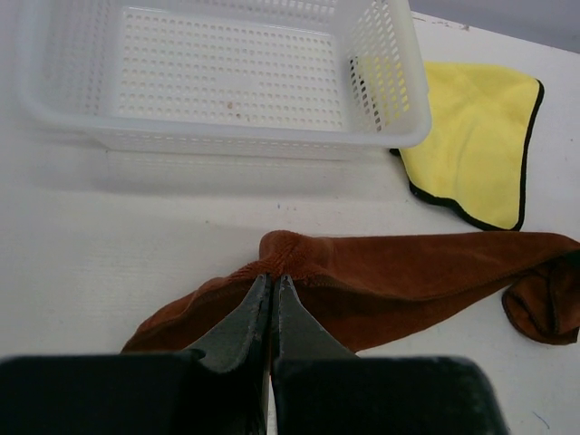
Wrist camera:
point <54, 220> or point <352, 72> farther away:
point <352, 72>
point <403, 323> / point <52, 38> distance (millimeters):
409
point <43, 91> vs point <475, 293> closest:
point <43, 91>
farther from lens, point <479, 133> or point <403, 323>:
point <479, 133>
